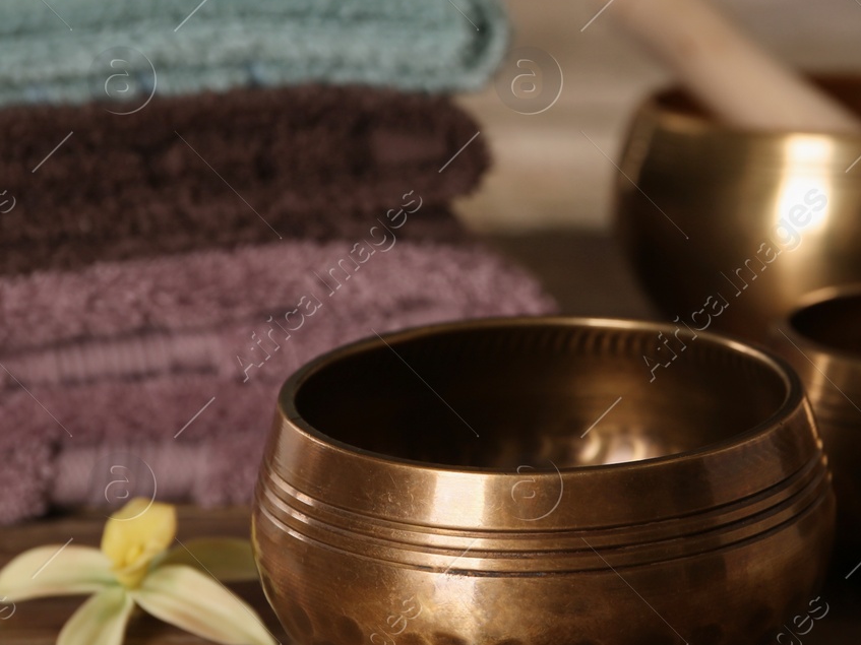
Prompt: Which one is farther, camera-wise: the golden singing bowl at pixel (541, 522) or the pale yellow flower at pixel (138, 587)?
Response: The pale yellow flower is the farther one.

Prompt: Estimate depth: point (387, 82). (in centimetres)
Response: Roughly 59.0 centimetres from the viewpoint.

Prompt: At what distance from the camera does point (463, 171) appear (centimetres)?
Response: The depth is 58.9 centimetres.

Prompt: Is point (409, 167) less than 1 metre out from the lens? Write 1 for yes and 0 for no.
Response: 1

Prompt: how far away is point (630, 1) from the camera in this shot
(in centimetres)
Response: Depth: 68.0 centimetres.

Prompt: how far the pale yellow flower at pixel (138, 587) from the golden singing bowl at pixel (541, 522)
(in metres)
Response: ~0.126 metres

